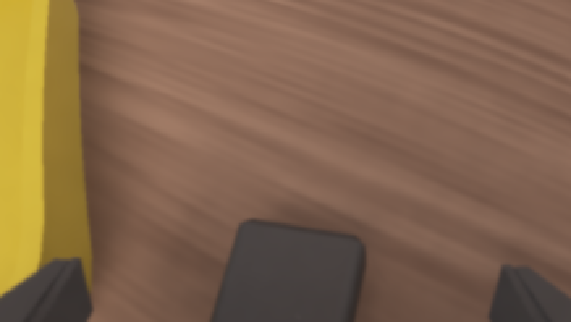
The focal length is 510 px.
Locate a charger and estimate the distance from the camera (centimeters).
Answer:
[283, 316], 9.8 centimeters

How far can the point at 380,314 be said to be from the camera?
0.366 feet

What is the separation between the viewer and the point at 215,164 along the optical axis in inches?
5.52

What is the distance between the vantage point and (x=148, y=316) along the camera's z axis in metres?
0.120

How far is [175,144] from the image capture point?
0.146 metres

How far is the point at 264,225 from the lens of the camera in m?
0.109

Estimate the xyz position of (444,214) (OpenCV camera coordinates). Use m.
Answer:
(0.039, 0.013, 0.122)

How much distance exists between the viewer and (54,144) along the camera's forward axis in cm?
13.0

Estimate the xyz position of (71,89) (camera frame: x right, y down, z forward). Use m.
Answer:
(-0.070, -0.024, 0.158)

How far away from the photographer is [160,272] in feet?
0.412

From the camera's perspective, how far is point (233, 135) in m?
0.144
